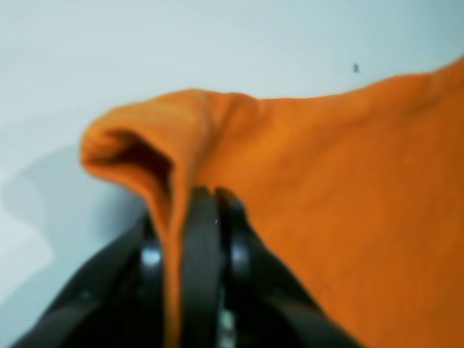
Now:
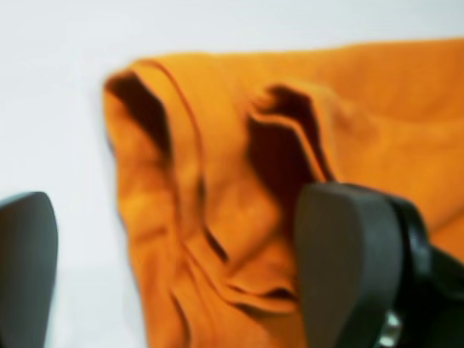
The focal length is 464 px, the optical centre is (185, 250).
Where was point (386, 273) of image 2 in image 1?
moved
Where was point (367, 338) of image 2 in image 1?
on the gripper
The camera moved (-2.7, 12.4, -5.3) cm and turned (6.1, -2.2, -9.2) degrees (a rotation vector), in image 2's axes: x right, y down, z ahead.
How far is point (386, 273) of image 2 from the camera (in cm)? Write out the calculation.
In image 1: it moved, so can't triangulate
Estimated depth ≈ 7.3 cm
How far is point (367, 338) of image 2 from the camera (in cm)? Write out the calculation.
In image 1: it moves with the camera, so can't triangulate
Estimated depth ≈ 7.8 cm
